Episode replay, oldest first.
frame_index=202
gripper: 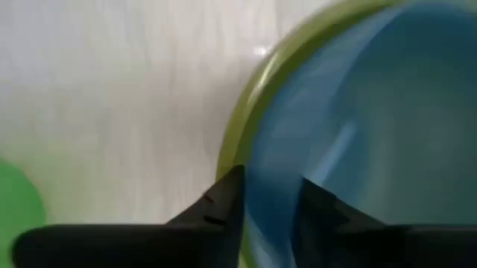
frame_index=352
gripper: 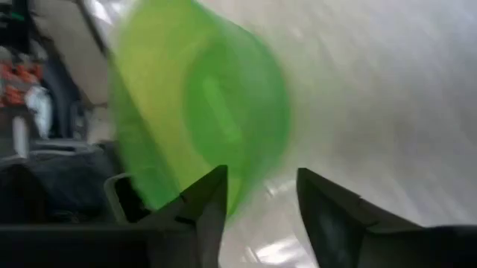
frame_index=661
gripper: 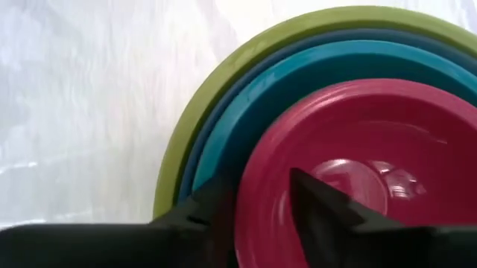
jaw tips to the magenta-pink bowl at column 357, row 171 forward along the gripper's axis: 0.012 meters.
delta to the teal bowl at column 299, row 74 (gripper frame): Right: 0.015 meters, then up: 0.044 meters, then forward: 0.010 meters.
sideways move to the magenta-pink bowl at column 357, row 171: Right: 0.050 meters.
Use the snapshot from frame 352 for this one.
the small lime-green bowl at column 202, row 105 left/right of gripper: Left.
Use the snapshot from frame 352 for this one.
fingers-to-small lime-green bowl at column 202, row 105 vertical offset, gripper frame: Up: 0.014 meters.
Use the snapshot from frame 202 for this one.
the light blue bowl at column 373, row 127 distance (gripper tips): 0.081 meters.
